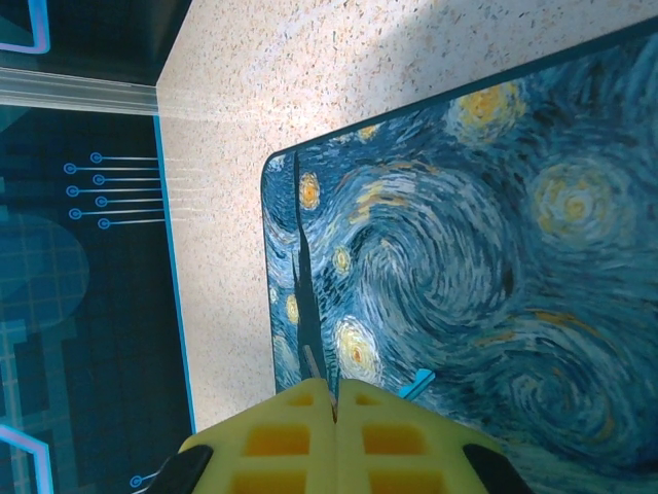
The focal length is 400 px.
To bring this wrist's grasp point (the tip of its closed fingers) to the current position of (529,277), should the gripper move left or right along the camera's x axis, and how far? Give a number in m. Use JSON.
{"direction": "right", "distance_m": 0.071}

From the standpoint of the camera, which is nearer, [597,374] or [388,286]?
[597,374]

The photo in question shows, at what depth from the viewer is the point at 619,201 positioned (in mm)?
121

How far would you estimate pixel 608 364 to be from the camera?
12.5cm

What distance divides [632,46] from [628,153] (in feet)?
0.100

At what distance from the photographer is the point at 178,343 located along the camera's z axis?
2.336ft

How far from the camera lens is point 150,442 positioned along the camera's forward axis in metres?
0.675

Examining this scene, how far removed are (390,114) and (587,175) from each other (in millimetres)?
101

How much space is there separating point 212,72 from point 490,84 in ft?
1.132

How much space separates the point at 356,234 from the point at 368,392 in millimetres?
152

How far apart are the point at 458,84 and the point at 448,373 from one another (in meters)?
0.125

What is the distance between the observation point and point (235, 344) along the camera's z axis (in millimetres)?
438

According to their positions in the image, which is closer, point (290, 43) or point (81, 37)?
point (290, 43)

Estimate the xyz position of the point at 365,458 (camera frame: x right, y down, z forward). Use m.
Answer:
(0.005, 0.031, 0.061)

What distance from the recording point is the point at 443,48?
0.576ft

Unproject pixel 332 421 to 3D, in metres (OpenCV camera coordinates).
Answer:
(0.000, 0.030, 0.071)

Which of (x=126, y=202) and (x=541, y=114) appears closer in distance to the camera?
(x=541, y=114)

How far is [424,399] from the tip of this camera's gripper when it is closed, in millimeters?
112

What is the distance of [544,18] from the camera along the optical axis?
139 millimetres

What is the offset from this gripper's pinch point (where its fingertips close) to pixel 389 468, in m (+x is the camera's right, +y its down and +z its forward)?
(0.007, -0.002, -0.034)

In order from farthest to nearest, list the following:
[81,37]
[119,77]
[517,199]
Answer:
[119,77] > [81,37] > [517,199]

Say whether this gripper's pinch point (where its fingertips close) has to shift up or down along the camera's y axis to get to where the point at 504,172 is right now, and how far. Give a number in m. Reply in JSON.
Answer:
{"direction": "up", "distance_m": 0.064}

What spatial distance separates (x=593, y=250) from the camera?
127 mm

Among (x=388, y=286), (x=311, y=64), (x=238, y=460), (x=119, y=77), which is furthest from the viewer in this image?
(x=119, y=77)

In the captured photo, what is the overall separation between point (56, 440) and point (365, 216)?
65.8cm

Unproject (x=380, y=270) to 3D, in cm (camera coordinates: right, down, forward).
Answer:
(2.6, 1.0, 21.2)

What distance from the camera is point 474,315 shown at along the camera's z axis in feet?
0.543
